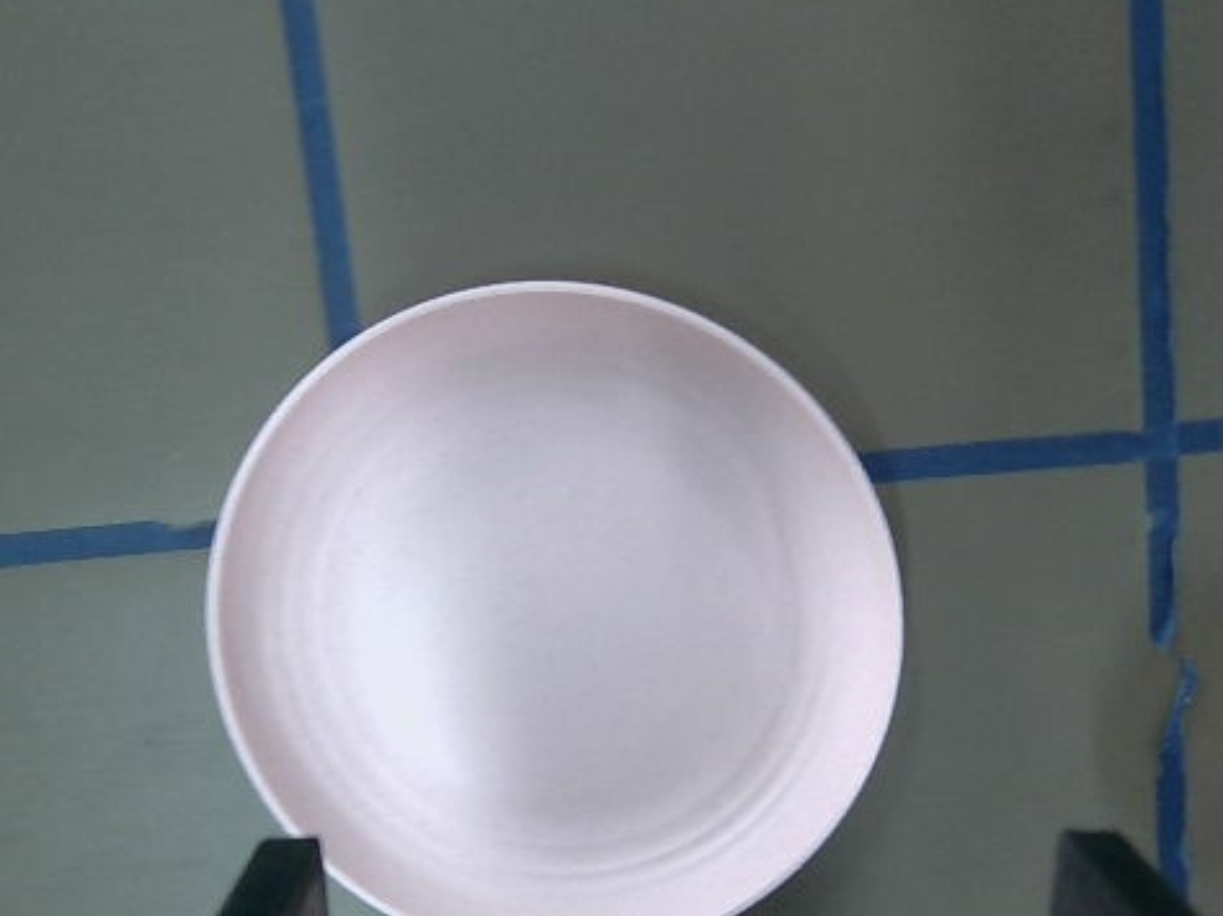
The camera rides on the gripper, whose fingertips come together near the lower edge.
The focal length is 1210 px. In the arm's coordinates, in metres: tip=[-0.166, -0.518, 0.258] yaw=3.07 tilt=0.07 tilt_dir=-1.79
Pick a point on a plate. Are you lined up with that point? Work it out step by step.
Plate: at (553, 599)
Going straight down, the gripper lands at: (645, 618)
Error right in the image ≈ -0.029 m
Error up in the image ≈ 0.006 m
Image right, in the arm's axes = (cos(yaw), sin(yaw)) = (cos(3.07), sin(3.07)) = (-0.997, 0.072)
Image up, in the arm's axes = (-sin(yaw), cos(yaw)) = (-0.072, -0.997)
Move = error right * image right + error up * image up = -0.029 * (-0.997, 0.072) + 0.006 * (-0.072, -0.997) = (0.028, -0.008) m
New position = tip + move = (-0.166, -0.518) + (0.028, -0.008) = (-0.138, -0.526) m
Distance to move = sqrt(0.028^2 + (-0.008)^2) = 0.029 m
Lined up (within 0.02 m)? 0.029 >= 0.02, so no
